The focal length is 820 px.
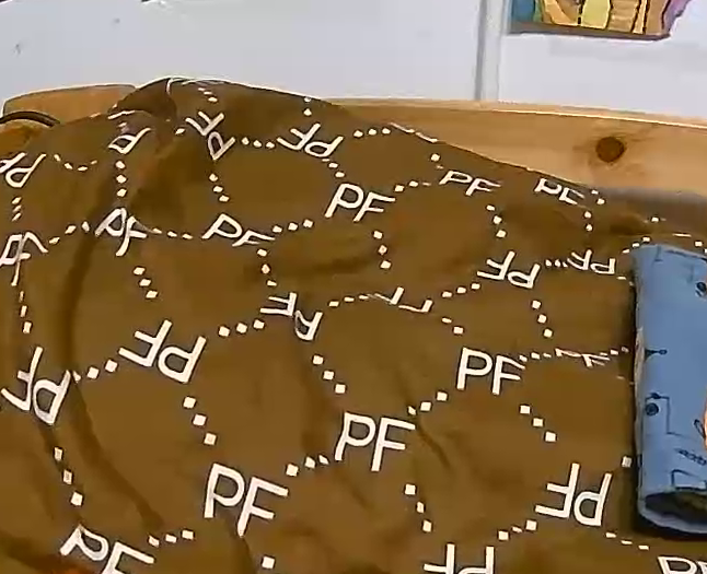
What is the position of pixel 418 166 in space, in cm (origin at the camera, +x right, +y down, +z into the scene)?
(3.8, -7.4, 49.7)

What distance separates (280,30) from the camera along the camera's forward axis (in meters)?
0.66

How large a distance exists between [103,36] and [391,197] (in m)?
0.38

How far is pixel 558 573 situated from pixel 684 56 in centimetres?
45.2

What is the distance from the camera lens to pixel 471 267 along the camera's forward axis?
46.6 cm

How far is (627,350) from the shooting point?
452 millimetres

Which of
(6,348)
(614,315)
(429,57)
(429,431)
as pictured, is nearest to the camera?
(6,348)

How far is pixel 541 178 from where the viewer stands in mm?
545

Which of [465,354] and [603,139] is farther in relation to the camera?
[603,139]

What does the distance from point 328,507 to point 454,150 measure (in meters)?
0.28

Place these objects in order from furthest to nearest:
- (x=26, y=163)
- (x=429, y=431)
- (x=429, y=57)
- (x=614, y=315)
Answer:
(x=429, y=57) > (x=614, y=315) > (x=26, y=163) > (x=429, y=431)

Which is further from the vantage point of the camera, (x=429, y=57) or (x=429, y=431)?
(x=429, y=57)

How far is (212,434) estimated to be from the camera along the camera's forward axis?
0.33 m

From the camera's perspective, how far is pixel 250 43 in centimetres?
66.7

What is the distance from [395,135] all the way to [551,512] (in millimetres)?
276

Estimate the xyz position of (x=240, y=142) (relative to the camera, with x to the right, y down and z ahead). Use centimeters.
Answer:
(-7.0, -8.8, 48.4)

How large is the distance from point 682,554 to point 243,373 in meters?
0.21

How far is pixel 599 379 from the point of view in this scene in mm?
398

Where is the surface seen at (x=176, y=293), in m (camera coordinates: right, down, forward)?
(-0.082, 0.001, 0.367)

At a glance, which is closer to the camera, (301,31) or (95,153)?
(95,153)

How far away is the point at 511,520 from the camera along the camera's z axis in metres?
0.35

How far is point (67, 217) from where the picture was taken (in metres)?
0.38

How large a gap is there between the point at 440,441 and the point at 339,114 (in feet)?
0.85
